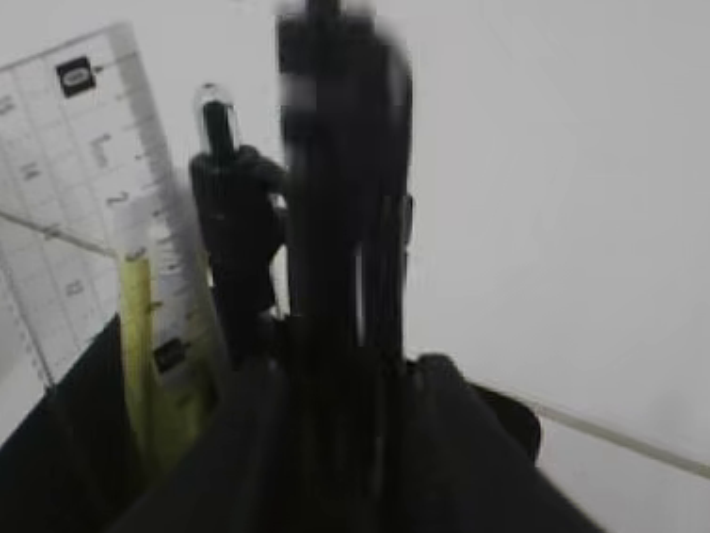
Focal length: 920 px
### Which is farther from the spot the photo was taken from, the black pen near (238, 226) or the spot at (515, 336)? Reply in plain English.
The spot at (515, 336), by depth.

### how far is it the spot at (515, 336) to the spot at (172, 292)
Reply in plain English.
Somewhere around 0.164 m.

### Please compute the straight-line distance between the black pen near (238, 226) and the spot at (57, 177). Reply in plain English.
It comes to 0.029 m.

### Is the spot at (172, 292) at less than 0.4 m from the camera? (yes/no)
Yes

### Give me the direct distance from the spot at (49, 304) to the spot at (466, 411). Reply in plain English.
Somewhere around 0.066 m.

